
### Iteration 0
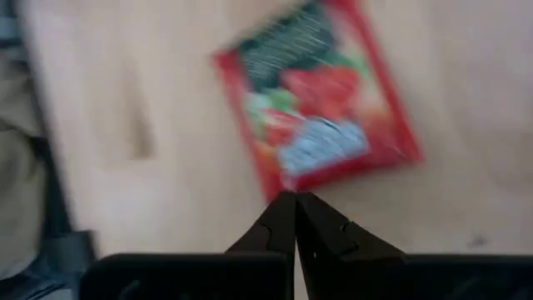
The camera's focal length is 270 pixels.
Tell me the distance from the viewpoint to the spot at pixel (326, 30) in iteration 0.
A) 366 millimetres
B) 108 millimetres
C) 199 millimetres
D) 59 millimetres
B)
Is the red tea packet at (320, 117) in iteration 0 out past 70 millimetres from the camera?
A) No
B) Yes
B)

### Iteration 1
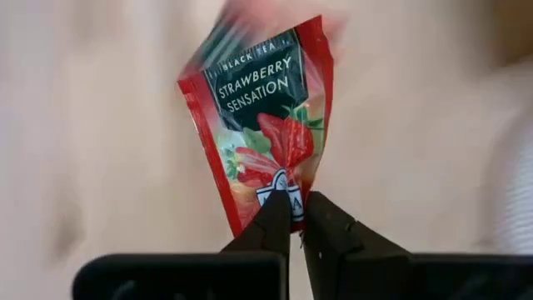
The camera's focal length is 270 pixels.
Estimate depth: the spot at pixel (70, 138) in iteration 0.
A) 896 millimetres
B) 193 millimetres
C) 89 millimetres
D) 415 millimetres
B)

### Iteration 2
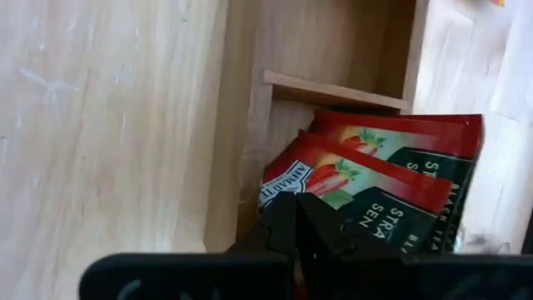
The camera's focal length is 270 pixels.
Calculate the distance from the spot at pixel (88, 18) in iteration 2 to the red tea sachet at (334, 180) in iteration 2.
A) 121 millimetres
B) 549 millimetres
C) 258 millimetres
A)
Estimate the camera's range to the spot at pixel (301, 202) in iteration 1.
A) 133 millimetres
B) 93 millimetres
B)
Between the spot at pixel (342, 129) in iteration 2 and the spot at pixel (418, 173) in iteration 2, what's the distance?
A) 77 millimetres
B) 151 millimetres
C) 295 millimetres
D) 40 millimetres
D)
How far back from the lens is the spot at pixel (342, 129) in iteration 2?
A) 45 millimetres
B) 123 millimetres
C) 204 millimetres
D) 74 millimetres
B)
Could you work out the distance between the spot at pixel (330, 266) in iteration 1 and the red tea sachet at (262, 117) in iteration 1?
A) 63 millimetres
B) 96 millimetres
A)
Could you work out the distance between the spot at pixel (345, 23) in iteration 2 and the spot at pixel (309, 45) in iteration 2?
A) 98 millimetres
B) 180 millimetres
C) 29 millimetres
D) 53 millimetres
C)
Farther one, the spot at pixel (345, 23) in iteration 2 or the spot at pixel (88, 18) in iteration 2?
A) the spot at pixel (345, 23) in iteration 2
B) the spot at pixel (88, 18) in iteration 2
A)
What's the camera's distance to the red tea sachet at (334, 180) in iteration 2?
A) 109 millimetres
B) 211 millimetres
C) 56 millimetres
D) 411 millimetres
A)
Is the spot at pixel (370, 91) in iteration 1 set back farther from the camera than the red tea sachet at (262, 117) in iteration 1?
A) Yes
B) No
A)
